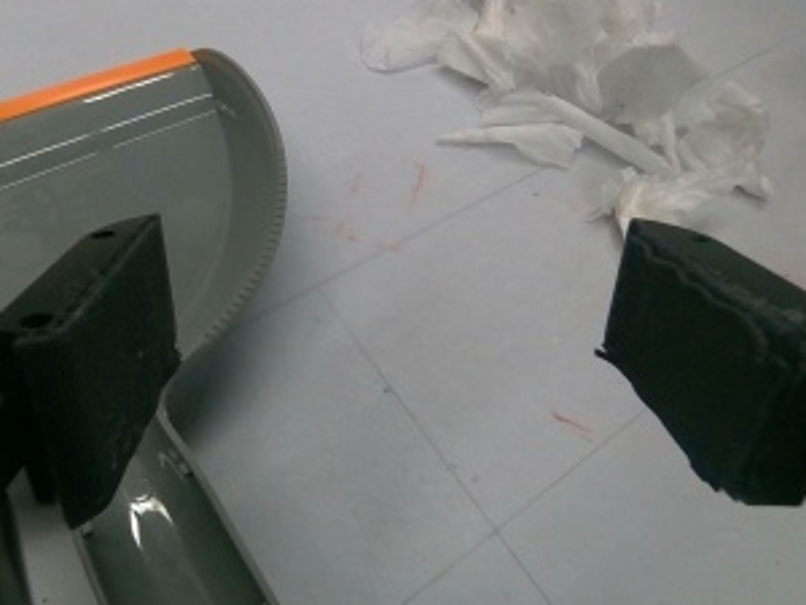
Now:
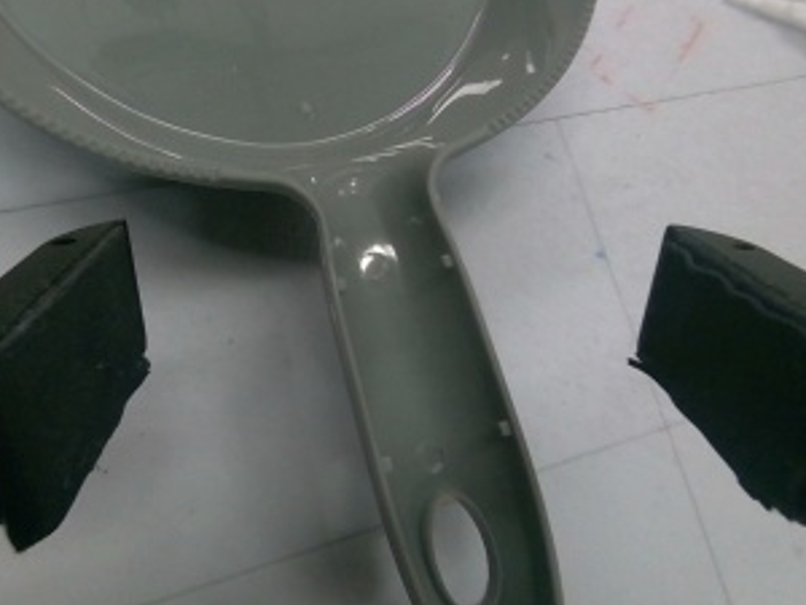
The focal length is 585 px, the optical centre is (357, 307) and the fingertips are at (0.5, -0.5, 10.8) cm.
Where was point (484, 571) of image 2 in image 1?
out of view
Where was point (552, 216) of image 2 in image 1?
[333, 372]
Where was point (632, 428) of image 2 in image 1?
[463, 545]
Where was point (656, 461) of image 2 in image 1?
[495, 568]
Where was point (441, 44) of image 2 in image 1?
[201, 259]
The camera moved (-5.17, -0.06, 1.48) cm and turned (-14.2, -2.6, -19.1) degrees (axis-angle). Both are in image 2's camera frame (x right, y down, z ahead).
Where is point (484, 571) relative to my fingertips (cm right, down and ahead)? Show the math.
Same point in image 1: out of view, so can't triangulate
Estimated depth: about 13.5 cm
Right of the camera = (x - centre x) * depth / focal length = (484 - 357) * 13.5 / 585 = 2.9 cm
Down from the camera = (y - centre y) * depth / focal length = (571 - 307) * 13.5 / 585 = 6.1 cm
From the fingertips = (right, down, depth) - fingertips = (2.9, 6.1, 13.5) - (0.5, -0.5, 10.8) = (2.4, 6.6, 2.7) cm
Between the fingers? no
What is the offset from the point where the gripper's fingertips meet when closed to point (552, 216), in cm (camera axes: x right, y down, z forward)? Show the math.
Same point in image 1: (333, 372)
Lens distortion: small
Without the rotation = (333, 372) rotated by (14.2, 2.6, 19.1) degrees = (363, 222)
Shift in x = 363 - 552 = -189 px
Pixels from centre = 363 - 357 = 6 px
Depth = (focal length * move right - pixels from centre * move ahead) / shift = (585 * (-5.17) - 6 * 1.48) / (-189) = (-3024.45 - 8.88) / (-189) = -3033.33 / (-189) = 16.0 cm
Right of the camera = (x - centre x) * depth / focal length = (552 - 357) * 16.0 / 585 = 5.3 cm
Down from the camera = (y - centre y) * depth / focal length = (216 - 307) * 16.0 / 585 = -2.5 cm
From the fingertips = (right, down, depth) - fingertips = (5.3, -2.5, 16.0) - (0.5, -0.5, 10.8) = (4.8, -2.0, 5.2) cm
Between the fingers? no
